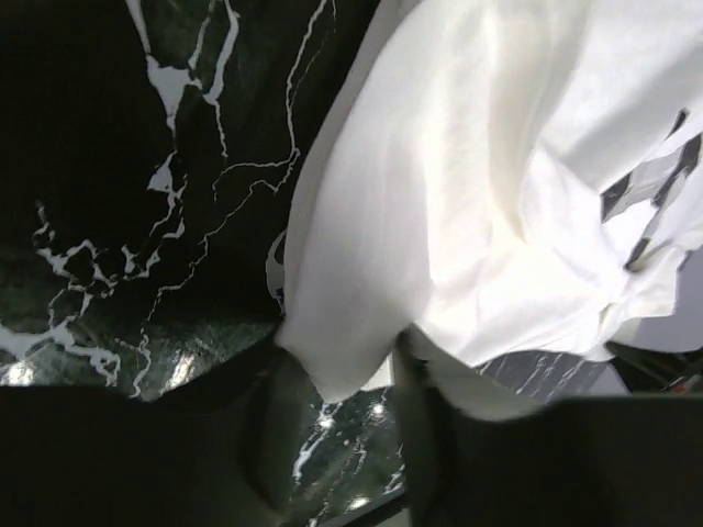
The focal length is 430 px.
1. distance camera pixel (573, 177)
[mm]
It's roughly 191 millimetres from the lens.
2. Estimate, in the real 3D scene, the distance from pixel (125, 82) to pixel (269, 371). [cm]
Around 6.4 centimetres, point to point.
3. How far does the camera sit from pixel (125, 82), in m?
Maybe 0.081 metres.
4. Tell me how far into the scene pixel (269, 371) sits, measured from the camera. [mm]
I'd say 92 millimetres.
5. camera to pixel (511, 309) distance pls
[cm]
21.9 centimetres or so.
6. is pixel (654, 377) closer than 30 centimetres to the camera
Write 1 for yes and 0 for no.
0
